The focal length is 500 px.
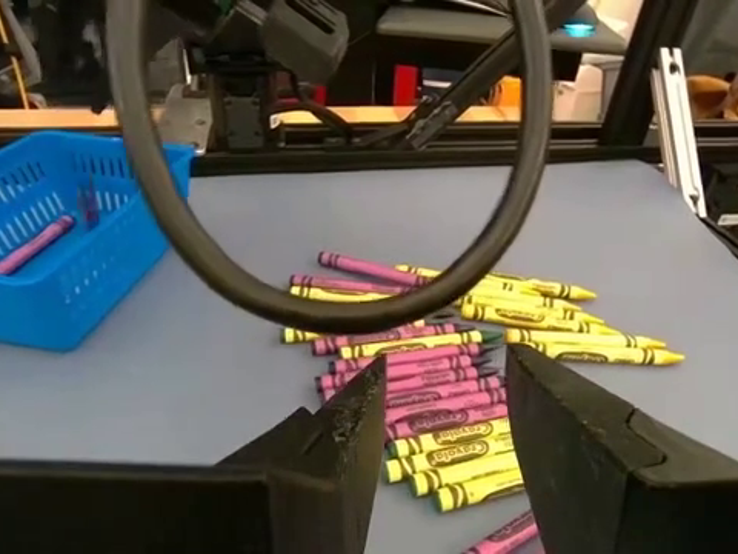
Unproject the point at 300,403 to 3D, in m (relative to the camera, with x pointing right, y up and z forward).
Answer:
(-0.032, -0.061, 0.238)

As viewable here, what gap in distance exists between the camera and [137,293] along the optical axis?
297 millimetres

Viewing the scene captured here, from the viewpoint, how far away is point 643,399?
9.80 inches

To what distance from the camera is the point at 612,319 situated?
0.978 feet

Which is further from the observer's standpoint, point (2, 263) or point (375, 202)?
point (375, 202)

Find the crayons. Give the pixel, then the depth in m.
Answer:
(446, 362), 0.254 m

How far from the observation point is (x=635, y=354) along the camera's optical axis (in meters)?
0.265

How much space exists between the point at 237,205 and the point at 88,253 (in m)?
0.150

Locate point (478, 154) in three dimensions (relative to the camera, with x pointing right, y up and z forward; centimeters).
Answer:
(10.1, 11.2, 45.2)

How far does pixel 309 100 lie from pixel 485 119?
207mm

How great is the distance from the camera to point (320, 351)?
0.261 metres

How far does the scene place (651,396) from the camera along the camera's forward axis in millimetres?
250

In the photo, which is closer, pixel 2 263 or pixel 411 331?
pixel 411 331

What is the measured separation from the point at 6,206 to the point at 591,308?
37.0 centimetres

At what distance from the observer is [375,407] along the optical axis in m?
0.081

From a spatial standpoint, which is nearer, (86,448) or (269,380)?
(86,448)

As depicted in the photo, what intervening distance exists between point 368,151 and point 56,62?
0.828ft

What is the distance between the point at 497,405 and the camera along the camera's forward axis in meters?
0.235
